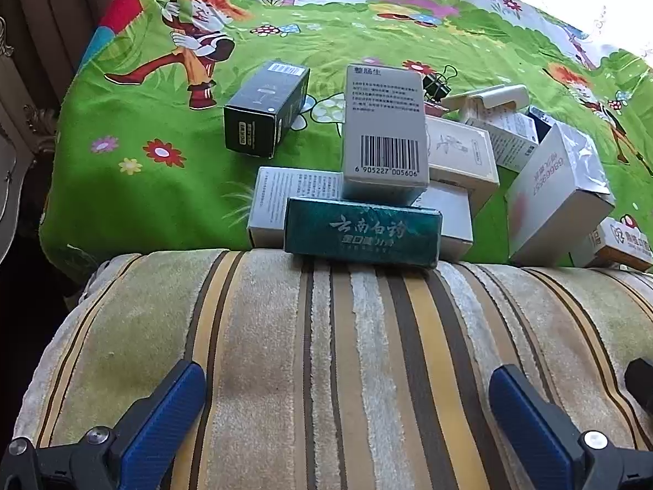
Query: If someone looks at this photo as it is, which side, left or right, should they search for the green cartoon cloth seen at column 144, row 192?
Result: left
Query: Should the camera pan left to bring the green cartoon cloth seen at column 144, row 192 to the centre of the shot?
Result: yes
